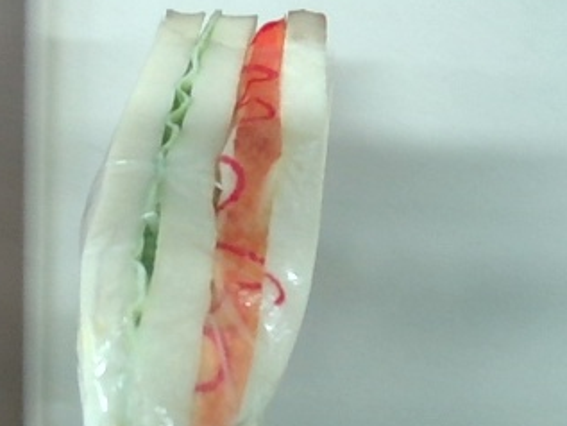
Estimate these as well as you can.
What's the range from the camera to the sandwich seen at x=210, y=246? 0.13 metres
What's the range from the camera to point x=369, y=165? 0.29 metres
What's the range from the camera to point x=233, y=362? 0.12 metres
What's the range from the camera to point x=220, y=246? 0.13 metres
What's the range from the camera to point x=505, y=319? 0.31 metres
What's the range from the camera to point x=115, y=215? 0.13 metres
